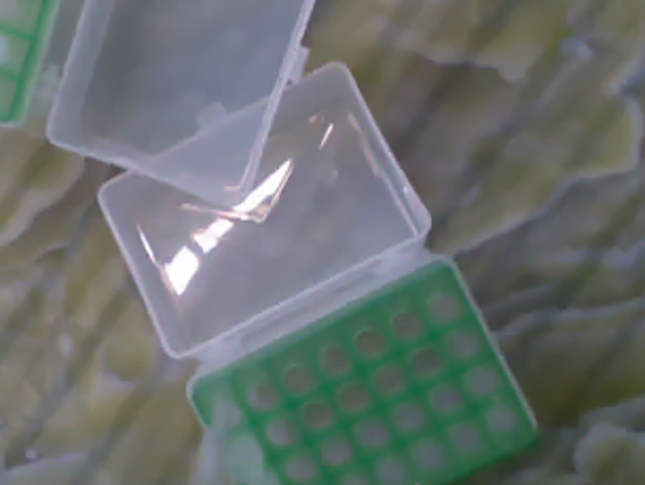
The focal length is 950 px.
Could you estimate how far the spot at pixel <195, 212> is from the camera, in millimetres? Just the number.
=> 517
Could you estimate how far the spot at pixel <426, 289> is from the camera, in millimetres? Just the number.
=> 397
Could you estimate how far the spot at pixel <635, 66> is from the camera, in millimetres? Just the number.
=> 526
